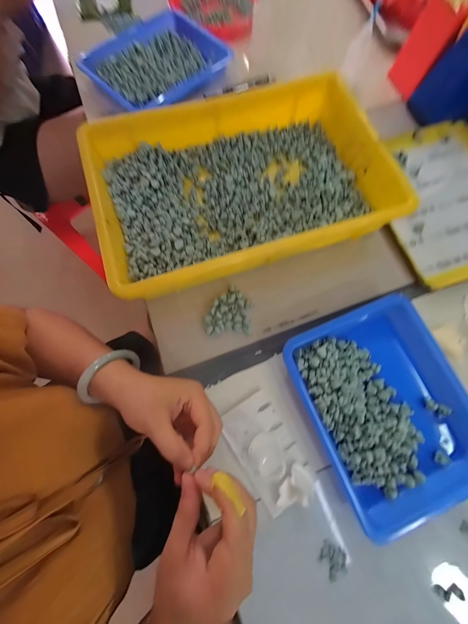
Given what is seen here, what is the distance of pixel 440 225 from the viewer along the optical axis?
0.322 meters

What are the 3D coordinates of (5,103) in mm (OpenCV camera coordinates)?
(-519, -475, 509)

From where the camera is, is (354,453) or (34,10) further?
(34,10)

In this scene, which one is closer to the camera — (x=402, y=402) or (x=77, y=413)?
(x=77, y=413)

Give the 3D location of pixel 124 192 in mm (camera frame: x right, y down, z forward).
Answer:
(-146, -159, 297)

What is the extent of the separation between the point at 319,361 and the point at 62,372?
32.1cm

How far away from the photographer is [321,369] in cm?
24.9

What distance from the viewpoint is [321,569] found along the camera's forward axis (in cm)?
23.1

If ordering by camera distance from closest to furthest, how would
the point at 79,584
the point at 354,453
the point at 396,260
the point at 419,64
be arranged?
the point at 79,584 < the point at 354,453 < the point at 396,260 < the point at 419,64

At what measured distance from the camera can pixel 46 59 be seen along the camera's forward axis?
0.603 m

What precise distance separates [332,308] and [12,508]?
0.352m

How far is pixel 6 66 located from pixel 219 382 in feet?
2.658

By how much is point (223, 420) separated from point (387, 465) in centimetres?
18.4

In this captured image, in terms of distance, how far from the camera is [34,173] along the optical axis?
74.2cm

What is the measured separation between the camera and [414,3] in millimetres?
419

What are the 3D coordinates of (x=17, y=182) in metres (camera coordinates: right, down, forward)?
(-0.719, -0.432, 0.745)

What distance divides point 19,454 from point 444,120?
681 mm

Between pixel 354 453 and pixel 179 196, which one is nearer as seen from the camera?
pixel 354 453

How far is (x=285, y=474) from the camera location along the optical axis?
0.245 metres

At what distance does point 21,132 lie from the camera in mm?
651

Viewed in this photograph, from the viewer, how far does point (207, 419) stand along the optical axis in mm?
202

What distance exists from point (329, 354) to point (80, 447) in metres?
0.274

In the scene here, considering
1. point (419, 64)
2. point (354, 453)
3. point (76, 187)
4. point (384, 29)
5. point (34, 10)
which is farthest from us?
point (76, 187)
